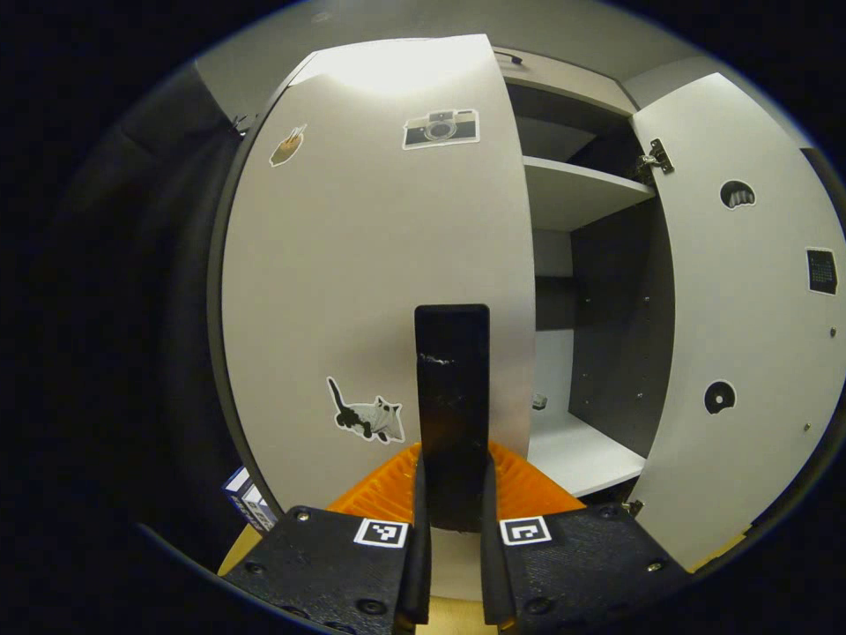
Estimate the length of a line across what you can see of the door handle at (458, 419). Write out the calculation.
True size ≈ 2.8 cm
Opposite edges: (419, 419), (488, 419)
Size in the image = 488 - 419 = 69 px
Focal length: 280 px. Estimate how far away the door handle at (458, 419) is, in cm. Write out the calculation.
Depth = focal length * true size / size in the image = 280 * 2.8 / 69 = 11.4 cm
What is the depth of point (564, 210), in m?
0.39
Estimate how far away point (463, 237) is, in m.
0.15
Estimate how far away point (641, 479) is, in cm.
28.2
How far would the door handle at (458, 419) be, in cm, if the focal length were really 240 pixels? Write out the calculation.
Depth = focal length * true size / size in the image = 240 * 2.8 / 69 = 9.7 cm
